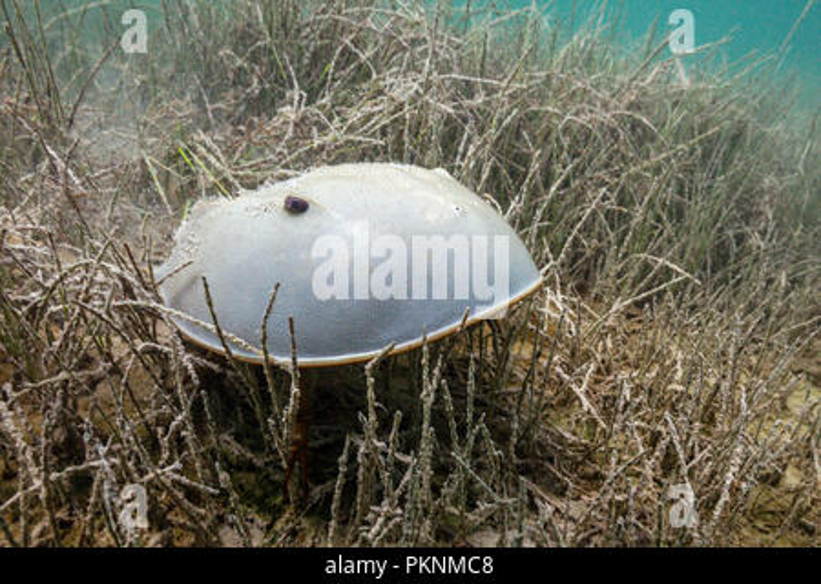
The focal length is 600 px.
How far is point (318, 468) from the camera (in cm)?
44.2
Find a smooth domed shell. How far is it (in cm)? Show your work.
Pixel: (312, 252)
Opposite edges: (159, 278), (524, 249)
Span in the image = √((524 − 159)² + (278 − 249)²) = 366 px
Physical span ≈ 23.0 cm
Distance from the camera = focal length × physical span / span in the image = 600 × 23.0 / 366 = 37.7 cm
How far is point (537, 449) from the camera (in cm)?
48.3
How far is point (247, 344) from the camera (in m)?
0.366
